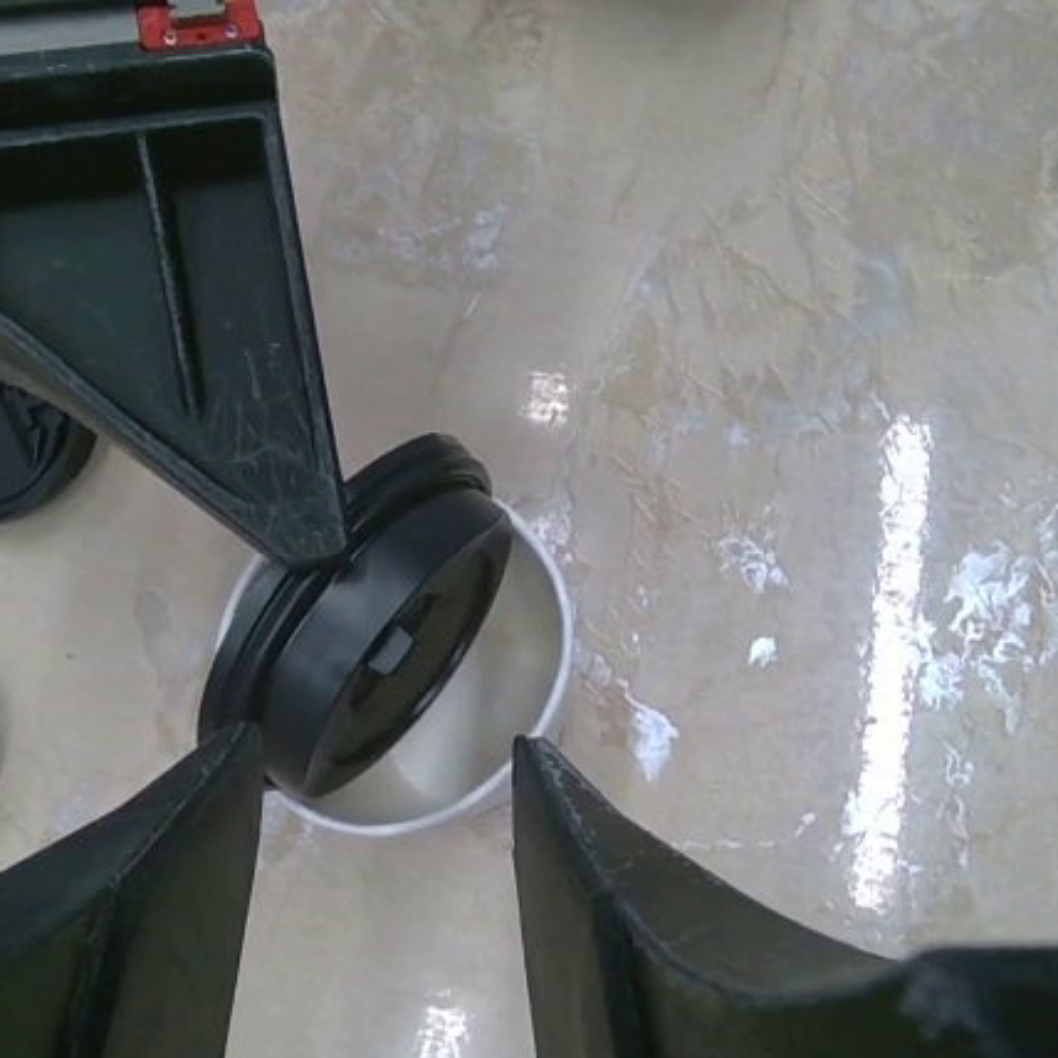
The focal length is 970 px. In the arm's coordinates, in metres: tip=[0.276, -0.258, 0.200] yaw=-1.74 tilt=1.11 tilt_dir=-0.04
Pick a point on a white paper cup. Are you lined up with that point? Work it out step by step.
White paper cup: at (448, 772)
Going straight down, the gripper lands at: (540, 811)
Offset right in the picture: about -0.031 m
Offset up in the picture: about 0.013 m
Picture right, in the arm's axes = (cos(yaw), sin(yaw)) = (cos(-1.74), sin(-1.74)) = (-0.168, -0.986)
Picture up, in the arm's axes = (-sin(yaw), cos(yaw)) = (0.986, -0.168)
Move = offset right * picture right + offset up * picture up = -0.031 * (-0.168, -0.986) + 0.013 * (0.986, -0.168) = (0.018, 0.028) m
New position = tip + move = (0.276, -0.258) + (0.018, 0.028) = (0.294, -0.230) m
Length of the move = sqrt(0.018^2 + 0.028^2) = 0.033 m
Lined up (within 0.02 m)? 0.033 >= 0.02, so no
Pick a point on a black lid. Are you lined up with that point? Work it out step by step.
Black lid: at (337, 656)
Going straight down, the gripper lands at: (540, 811)
Offset right in the picture: about -0.016 m
Offset up in the picture: about 0.022 m
Picture right, in the arm's axes = (cos(yaw), sin(yaw)) = (cos(-1.74), sin(-1.74)) = (-0.168, -0.986)
Picture up, in the arm's axes = (-sin(yaw), cos(yaw)) = (0.986, -0.168)
Move = offset right * picture right + offset up * picture up = -0.016 * (-0.168, -0.986) + 0.022 * (0.986, -0.168) = (0.024, 0.012) m
New position = tip + move = (0.276, -0.258) + (0.024, 0.012) = (0.300, -0.246) m
Length of the move = sqrt(0.024^2 + 0.012^2) = 0.027 m
Lined up (within 0.02 m)? 0.027 >= 0.02, so no
